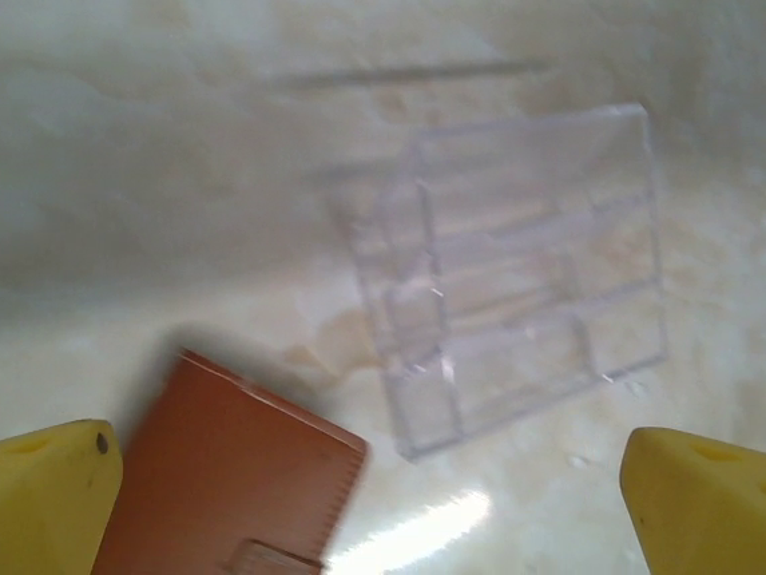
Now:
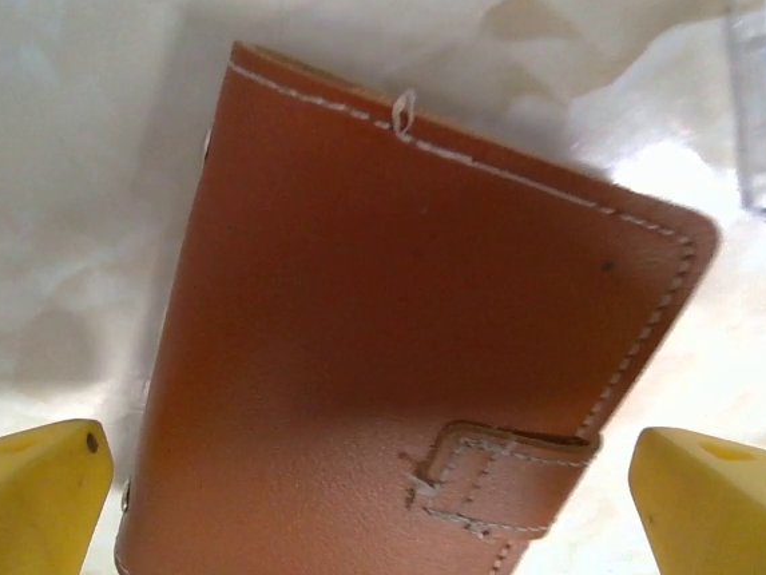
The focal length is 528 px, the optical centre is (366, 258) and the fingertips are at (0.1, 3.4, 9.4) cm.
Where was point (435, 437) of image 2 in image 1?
[235, 550]
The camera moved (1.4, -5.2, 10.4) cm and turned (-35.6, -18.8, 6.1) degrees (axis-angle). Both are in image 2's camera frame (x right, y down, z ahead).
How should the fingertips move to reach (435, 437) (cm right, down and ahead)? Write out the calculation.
Same point in image 1: (235, 550)
Lens distortion: small
With the camera's turn undone = (235, 550) rotated by (35.6, 18.8, -6.1) degrees = (432, 194)
Shift in y = 194 - 437 = -243 px
Pixels from centre = 194 - 258 = -64 px
Depth = (focal length × move down - pixels from centre × move ahead) / shift = (528 × (-5.2) - (-64) × 10.4) / (-243) = (-2745.6 - (-665.6)) / (-243) = -2080 / (-243) = 8.6 cm
Right of the camera = (x - centre x) × depth / focal length = (435 - 366) × 8.6 / 528 = 1.1 cm
Down from the camera = (y - centre y) × depth / focal length = (437 - 258) × 8.6 / 528 = 2.9 cm
From the fingertips = (right, down, depth) - fingertips = (1.1, 2.9, 8.6) - (0.1, 3.4, 9.4) = (1.0, -0.5, -0.8) cm
Would the fingertips close on that exact spot? yes
